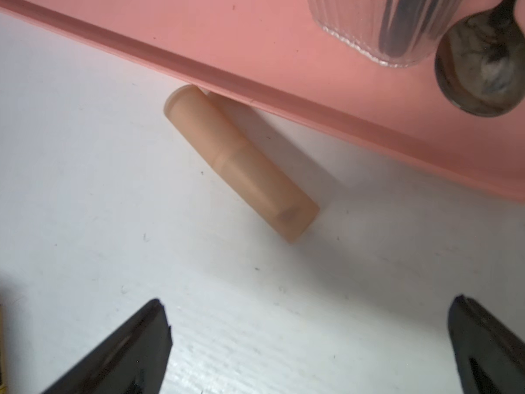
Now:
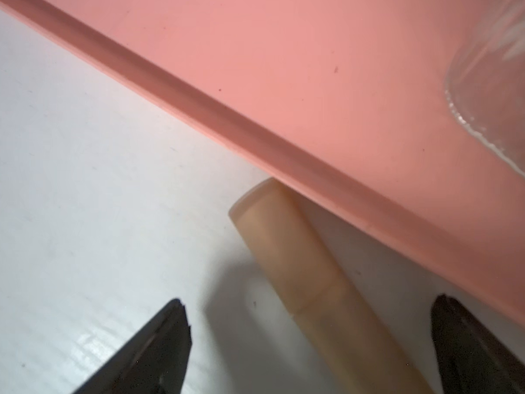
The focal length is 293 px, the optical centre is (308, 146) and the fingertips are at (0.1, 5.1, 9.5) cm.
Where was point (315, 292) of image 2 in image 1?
[223, 148]
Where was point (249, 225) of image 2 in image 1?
[178, 116]
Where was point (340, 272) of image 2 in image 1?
[243, 137]
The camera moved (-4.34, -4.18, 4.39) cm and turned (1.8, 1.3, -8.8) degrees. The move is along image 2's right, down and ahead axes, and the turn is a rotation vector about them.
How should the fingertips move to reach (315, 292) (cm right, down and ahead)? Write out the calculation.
Match in image 1: (223, 148)
Lens distortion: small
Corrected for the turn = (223, 148) rotated by (-1.8, -1.3, 8.8) degrees = (216, 144)
Disparity in y = 144 - 292 = -148 px
Pixels from centre = 144 - 146 = -2 px
Depth = (focal length * move down - pixels from centre * move ahead) / disparity = (293 * (-4.18) - (-2) * 4.39) / (-148) = (-1224.74 - (-8.78)) / (-148) = -1215.96 / (-148) = 8.2 cm
Right of the camera: about 0.2 cm
Down from the camera: about 3.8 cm
Offset = (right, down, depth) - fingertips = (0.2, 3.8, 8.2) - (0.1, 5.1, 9.5) = (0.1, -1.3, -1.3) cm
If I closed now, would that point be between the fingertips? maybe
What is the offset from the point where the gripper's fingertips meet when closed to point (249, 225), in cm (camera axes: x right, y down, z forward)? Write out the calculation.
Match in image 1: (178, 116)
Lens distortion: small
Corrected for the turn = (178, 116) rotated by (-1.8, -1.3, 8.8) degrees = (176, 105)
Disparity in y = 105 - 225 = -120 px
Pixels from centre = 105 - 146 = -41 px
Depth = (focal length * move down - pixels from centre * move ahead) / disparity = (293 * (-4.18) - (-41) * 4.39) / (-120) = (-1224.74 - (-179.99)) / (-120) = -1044.75 / (-120) = 8.7 cm
Right of the camera = (x - centre x) * depth / focal length = (249 - 308) * 8.7 / 293 = -1.8 cm
Down from the camera = (y - centre y) * depth / focal length = (225 - 146) * 8.7 / 293 = 2.3 cm
Offset = (right, down, depth) - fingertips = (-1.8, 2.3, 8.7) - (0.1, 5.1, 9.5) = (-1.9, -2.8, -0.8) cm
If I closed now, would that point be between the fingertips? no
